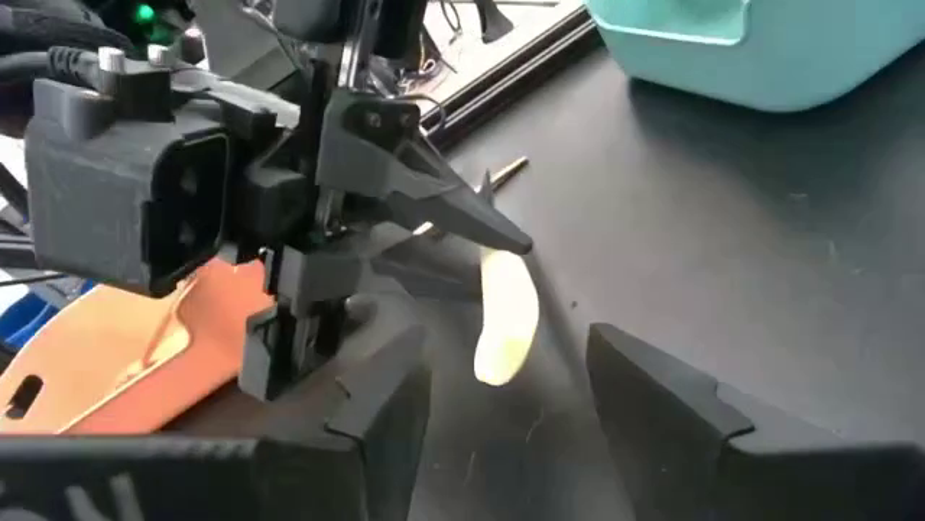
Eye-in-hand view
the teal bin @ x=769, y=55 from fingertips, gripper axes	14.1 cm to the right, 7.1 cm up, 16.1 cm forward.
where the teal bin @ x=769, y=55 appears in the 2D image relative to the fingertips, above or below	Above.
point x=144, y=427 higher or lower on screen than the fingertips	Lower.
